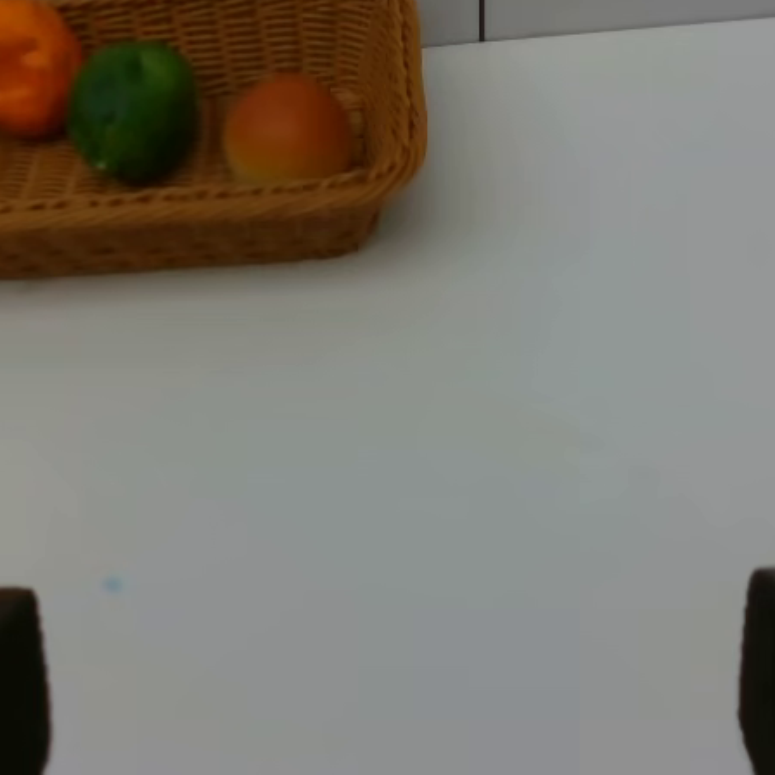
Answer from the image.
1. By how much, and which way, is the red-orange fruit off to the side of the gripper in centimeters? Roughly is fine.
Left by 4 centimetres.
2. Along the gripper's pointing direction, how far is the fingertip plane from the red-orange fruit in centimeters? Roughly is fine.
About 43 centimetres.
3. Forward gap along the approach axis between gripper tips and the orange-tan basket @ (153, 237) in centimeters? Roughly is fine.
About 39 centimetres.
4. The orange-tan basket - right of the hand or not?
No.
